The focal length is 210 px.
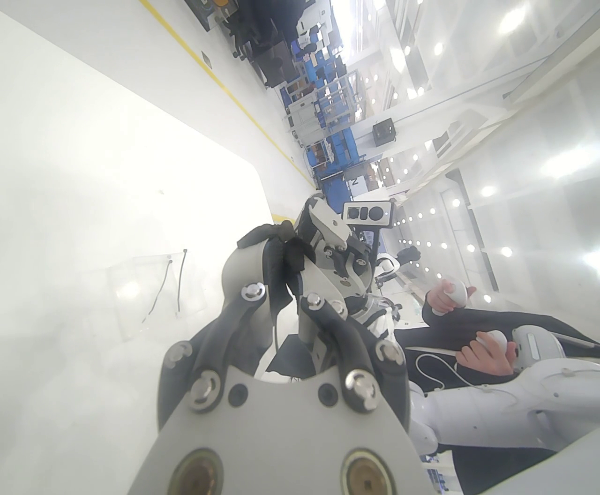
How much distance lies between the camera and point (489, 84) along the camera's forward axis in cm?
453.2

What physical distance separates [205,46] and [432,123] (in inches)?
205.68

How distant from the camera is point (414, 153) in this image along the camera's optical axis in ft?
19.553

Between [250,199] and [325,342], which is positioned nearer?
[325,342]

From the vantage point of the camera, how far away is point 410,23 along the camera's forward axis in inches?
193.99

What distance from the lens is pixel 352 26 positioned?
5.052m

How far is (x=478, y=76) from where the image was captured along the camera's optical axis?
4550 mm

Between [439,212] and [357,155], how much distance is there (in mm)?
2884

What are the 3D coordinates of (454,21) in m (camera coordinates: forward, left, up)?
(4.526, -3.597, 4.855)

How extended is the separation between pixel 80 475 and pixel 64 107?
0.398 meters

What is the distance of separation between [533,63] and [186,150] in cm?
722.8

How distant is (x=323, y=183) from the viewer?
5.818m

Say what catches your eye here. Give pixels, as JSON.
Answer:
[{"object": "clear plastic holder", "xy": [127, 300]}]

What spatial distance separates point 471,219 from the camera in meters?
5.414

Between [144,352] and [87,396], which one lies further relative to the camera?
[144,352]

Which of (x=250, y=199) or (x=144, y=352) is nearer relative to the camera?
(x=144, y=352)

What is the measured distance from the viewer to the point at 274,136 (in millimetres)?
3653

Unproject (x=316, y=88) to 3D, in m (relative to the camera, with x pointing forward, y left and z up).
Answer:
(5.095, -0.674, 3.827)
